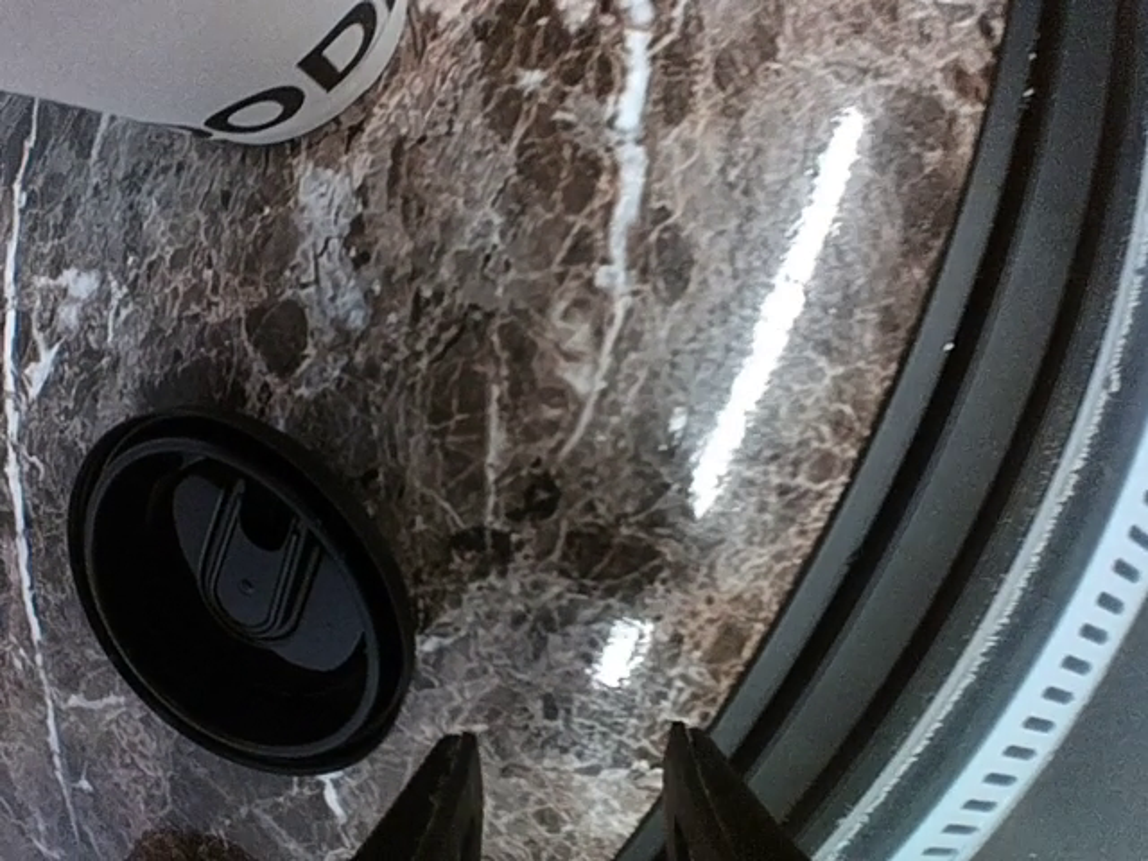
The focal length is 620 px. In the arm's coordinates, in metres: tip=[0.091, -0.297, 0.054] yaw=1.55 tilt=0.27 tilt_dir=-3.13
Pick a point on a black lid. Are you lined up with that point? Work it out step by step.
Black lid: pixel (241, 587)
Going straight down, the gripper lands at: (573, 641)
Offset right in the picture: about -0.076 m
Offset up in the picture: about 0.014 m
Picture right, in the arm's axes = (cos(yaw), sin(yaw)) = (cos(1.55), sin(1.55)) = (0.021, 1.000)
Picture up, in the arm's axes = (-sin(yaw), cos(yaw)) = (-1.000, 0.021)
Move = offset right * picture right + offset up * picture up = -0.076 * (0.021, 1.000) + 0.014 * (-1.000, 0.021) = (-0.016, -0.076) m
New position = tip + move = (0.091, -0.297) + (-0.016, -0.076) = (0.075, -0.373) m
Length of the move = sqrt((-0.016)^2 + (-0.076)^2) = 0.078 m
Lined up (within 0.02 m)? 0.078 >= 0.02, so no
